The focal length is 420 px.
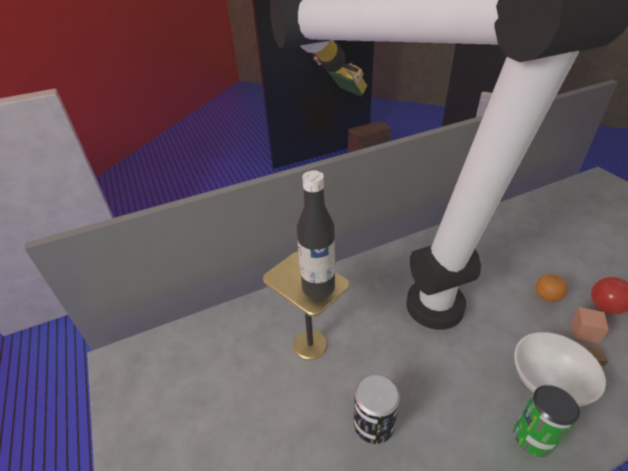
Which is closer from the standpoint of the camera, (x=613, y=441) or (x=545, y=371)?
(x=613, y=441)

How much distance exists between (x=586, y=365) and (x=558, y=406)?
0.675ft

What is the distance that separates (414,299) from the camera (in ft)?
3.050

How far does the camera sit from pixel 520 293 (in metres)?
0.975

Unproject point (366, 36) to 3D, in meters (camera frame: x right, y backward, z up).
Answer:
(0.088, -0.690, 0.331)

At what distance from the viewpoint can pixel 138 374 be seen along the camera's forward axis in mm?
852

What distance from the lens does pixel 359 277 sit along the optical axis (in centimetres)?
103.6

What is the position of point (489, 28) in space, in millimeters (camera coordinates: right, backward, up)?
(218, -516, 257)

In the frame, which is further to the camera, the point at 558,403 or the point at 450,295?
the point at 450,295

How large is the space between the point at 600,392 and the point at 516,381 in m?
0.135

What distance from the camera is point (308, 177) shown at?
0.594 metres

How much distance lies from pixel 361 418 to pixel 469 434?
0.683 ft

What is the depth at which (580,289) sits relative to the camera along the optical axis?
3.209 feet

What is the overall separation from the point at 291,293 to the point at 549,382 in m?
0.528

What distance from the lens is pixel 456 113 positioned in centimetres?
241.3

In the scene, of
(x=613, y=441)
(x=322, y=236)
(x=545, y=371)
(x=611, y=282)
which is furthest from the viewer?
(x=611, y=282)

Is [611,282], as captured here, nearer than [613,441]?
No

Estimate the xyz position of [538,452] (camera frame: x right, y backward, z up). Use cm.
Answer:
(37.4, -69.0, -36.1)

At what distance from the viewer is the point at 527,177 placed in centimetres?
134.1

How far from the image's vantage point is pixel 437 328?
90.0 cm

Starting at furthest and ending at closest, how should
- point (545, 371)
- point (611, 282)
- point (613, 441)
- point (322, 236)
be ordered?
point (611, 282), point (545, 371), point (613, 441), point (322, 236)

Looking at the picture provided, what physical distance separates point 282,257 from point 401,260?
309 millimetres

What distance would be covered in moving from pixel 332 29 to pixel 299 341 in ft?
2.017
